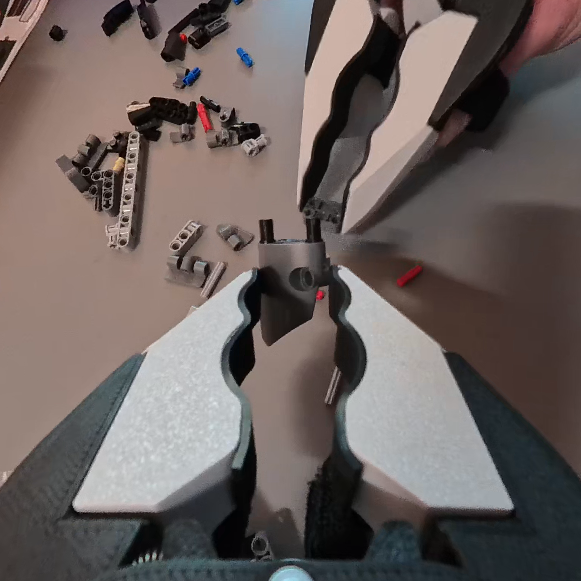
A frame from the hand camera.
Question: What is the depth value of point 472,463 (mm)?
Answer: Its depth is about 67 millimeters.

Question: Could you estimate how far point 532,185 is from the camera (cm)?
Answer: Approximately 23.7 centimeters.

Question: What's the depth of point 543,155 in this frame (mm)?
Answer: 245 millimeters.

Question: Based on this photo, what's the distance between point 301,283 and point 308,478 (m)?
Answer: ~0.104 meters

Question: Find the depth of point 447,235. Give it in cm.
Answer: The depth is 23.1 centimeters.

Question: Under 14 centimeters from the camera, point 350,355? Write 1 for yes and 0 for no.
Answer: 1

